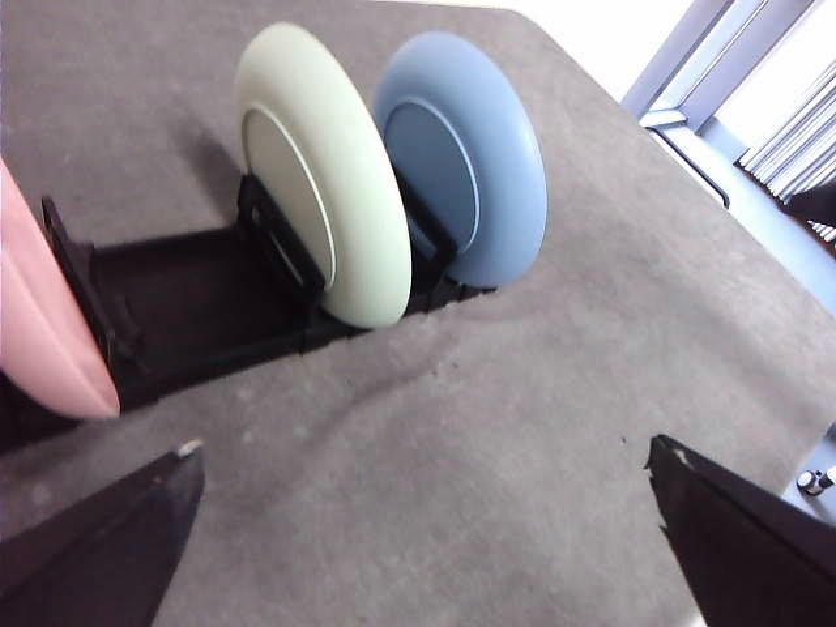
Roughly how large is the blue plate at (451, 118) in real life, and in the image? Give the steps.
Real span ≈ 16.3 cm
Edges: (411, 41), (525, 270)
Span in pixels = √((525 - 411)² + (270 - 41)²) = 256 px
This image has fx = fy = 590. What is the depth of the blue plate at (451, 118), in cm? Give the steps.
Distance from the camera = focal length × real span / span in pixels = 590 × 16.3 / 256 = 37.6 cm
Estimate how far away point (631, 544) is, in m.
0.45
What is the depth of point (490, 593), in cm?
37.6
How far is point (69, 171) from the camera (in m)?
0.45
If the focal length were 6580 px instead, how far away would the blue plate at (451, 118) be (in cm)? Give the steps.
Distance from the camera = focal length × real span / span in pixels = 6580 × 16.3 / 256 = 419.0 cm
